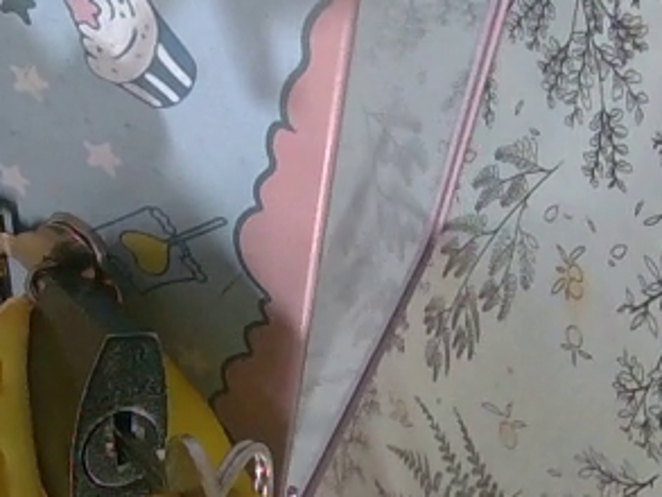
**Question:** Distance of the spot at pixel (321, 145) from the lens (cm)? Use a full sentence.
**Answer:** Looking through the camera, the spot at pixel (321, 145) is about 10.2 cm away.

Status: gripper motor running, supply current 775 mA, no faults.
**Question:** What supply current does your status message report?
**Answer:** The reported supply current is 775 mA.

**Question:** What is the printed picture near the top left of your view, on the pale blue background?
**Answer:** A cupcake in a striped case

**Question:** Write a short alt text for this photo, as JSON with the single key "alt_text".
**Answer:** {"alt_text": "Close-up of a pale blue item with a cupcake and stars printed on it and a pink scalloped border, lying on a leafy patterned surface"}

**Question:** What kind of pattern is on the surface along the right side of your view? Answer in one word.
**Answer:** Botanical

